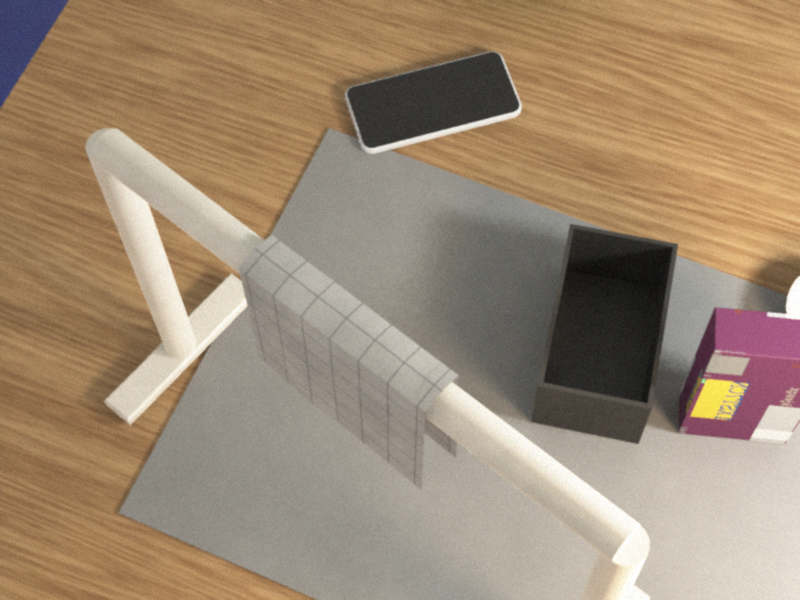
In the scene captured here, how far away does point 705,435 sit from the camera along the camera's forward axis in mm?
1201

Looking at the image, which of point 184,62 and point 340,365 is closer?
point 340,365

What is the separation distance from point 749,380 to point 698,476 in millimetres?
130

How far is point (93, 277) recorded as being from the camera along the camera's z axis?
4.215ft

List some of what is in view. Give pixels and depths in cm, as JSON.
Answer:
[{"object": "bin", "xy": [605, 334], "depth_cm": 124.4}, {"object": "phone", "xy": [432, 102], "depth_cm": 134.9}]

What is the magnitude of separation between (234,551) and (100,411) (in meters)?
0.176

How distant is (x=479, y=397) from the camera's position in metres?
1.223

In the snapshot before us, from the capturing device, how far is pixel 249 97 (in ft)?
4.490

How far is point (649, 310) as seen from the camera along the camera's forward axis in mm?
1254

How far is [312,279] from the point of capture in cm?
88.5

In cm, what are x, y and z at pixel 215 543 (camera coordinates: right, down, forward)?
(-15.2, 20.1, 117.0)

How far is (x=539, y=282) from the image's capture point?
1.271m

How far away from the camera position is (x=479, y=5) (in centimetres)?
141.3

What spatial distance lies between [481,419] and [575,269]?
449 millimetres

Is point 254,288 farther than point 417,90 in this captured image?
No

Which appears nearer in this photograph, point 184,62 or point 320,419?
point 320,419

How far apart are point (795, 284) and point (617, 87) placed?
27.1 cm

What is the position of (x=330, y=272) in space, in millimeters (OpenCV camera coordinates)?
(-63, -25, 1279)
